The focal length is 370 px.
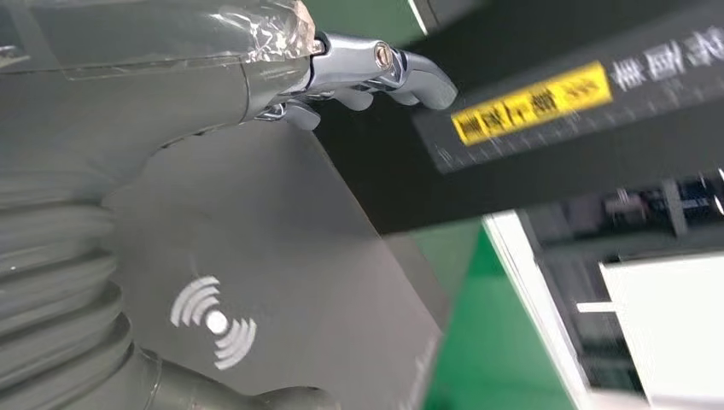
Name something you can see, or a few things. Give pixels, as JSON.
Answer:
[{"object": "black column", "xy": [529, 102]}]

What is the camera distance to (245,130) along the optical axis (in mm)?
268
